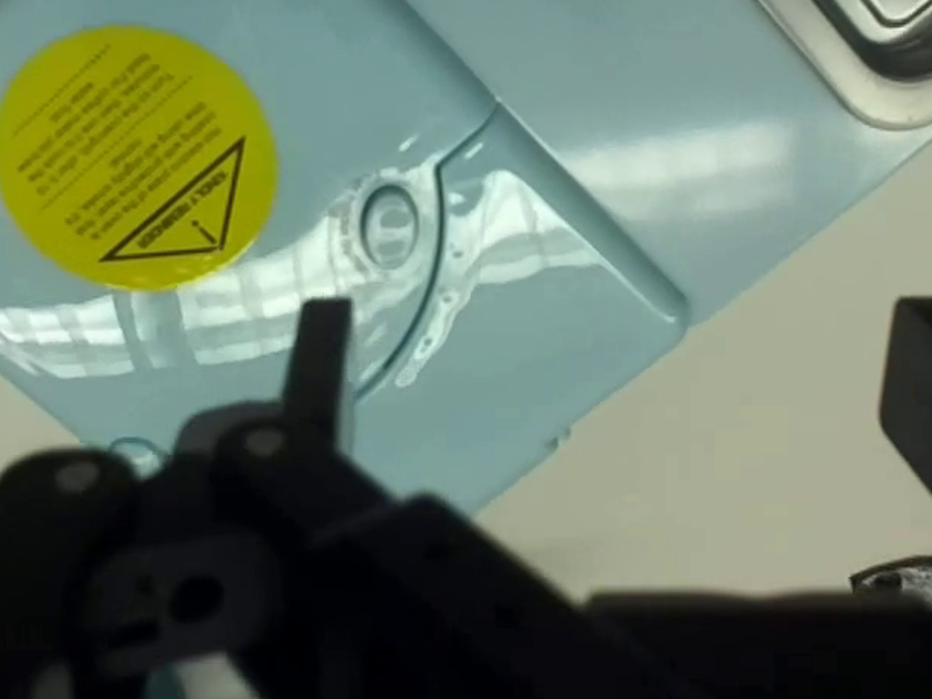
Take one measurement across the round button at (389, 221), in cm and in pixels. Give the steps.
Actual span ≈ 2.1 cm
Edges: (389, 183), (389, 269)
Apparent span = 269 - 183 = 86 px
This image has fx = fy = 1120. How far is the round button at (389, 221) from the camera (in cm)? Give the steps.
Depth = focal length * actual span / apparent span = 1120 * 2.1 / 86 = 27.3 cm
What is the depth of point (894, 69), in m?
0.259
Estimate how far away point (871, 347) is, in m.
0.535
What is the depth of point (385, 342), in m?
0.277
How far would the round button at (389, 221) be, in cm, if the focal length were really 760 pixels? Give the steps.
Depth = focal length * actual span / apparent span = 760 * 2.1 / 86 = 18.6 cm
